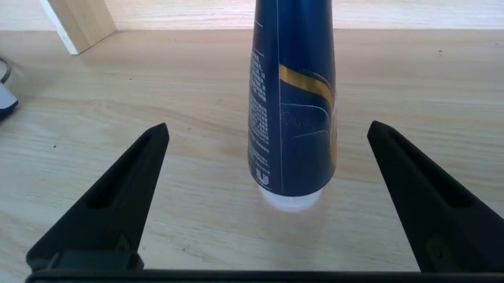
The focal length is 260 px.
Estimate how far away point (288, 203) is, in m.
0.185
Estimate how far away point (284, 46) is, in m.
0.093
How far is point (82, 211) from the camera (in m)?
0.072
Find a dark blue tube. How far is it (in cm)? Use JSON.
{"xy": [293, 73], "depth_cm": 9.8}
